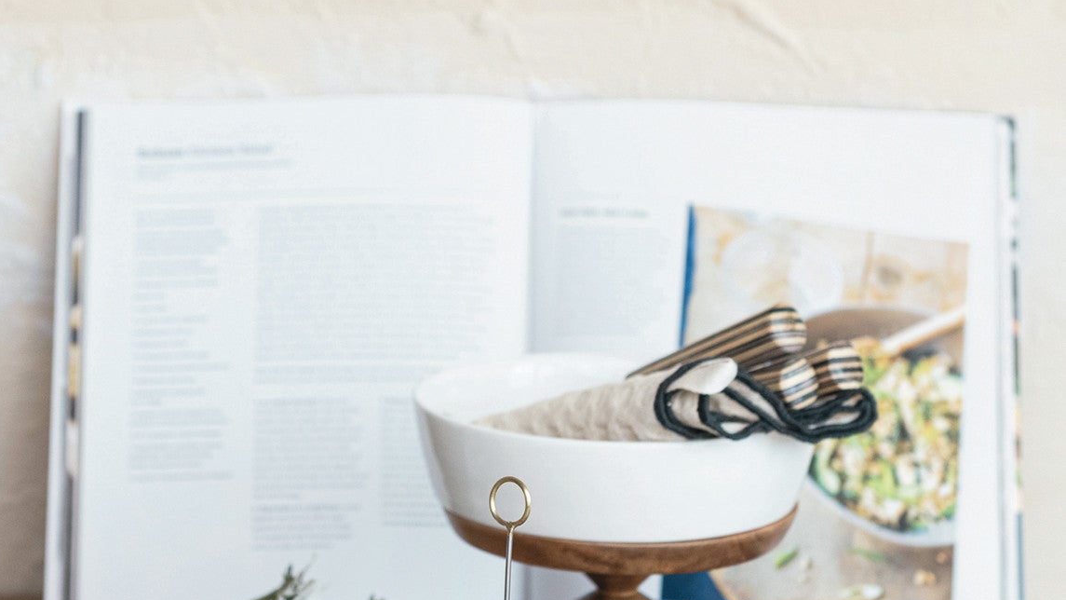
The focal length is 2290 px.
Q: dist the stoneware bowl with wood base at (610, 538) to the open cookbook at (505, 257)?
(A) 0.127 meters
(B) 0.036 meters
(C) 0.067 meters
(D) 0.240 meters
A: (D) 0.240 meters
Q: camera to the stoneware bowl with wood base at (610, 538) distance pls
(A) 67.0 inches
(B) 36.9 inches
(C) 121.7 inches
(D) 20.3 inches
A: (B) 36.9 inches
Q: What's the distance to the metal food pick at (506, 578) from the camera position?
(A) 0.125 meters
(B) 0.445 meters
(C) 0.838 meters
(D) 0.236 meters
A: (C) 0.838 meters
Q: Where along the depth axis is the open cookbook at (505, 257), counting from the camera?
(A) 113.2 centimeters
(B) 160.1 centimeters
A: (A) 113.2 centimeters
